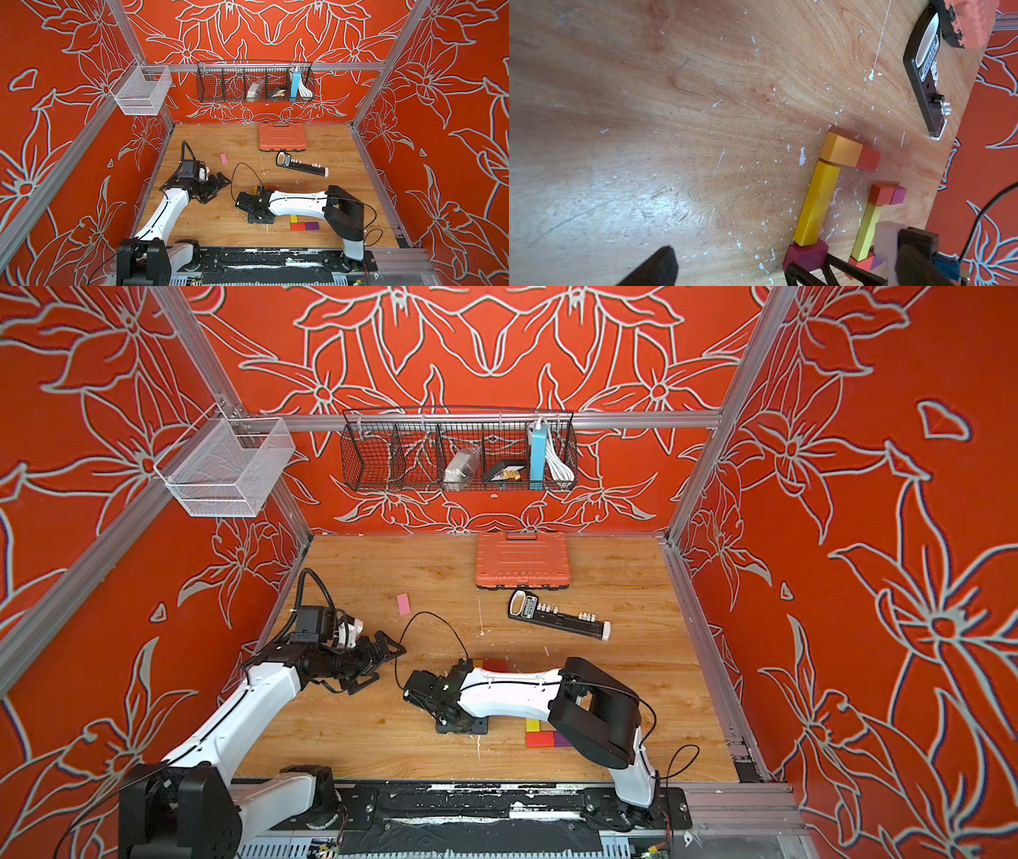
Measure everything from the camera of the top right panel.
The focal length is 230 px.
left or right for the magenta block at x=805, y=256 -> Right.
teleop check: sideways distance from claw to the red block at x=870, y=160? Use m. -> Right by 0.115 meters.
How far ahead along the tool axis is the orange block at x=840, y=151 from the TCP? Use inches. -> Roughly 6.2 inches.
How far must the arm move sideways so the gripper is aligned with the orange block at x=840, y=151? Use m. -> Right by 0.064 meters.
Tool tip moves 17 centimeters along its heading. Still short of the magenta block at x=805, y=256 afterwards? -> No.
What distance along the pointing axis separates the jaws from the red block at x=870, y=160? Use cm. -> Roughly 19.4 centimeters.
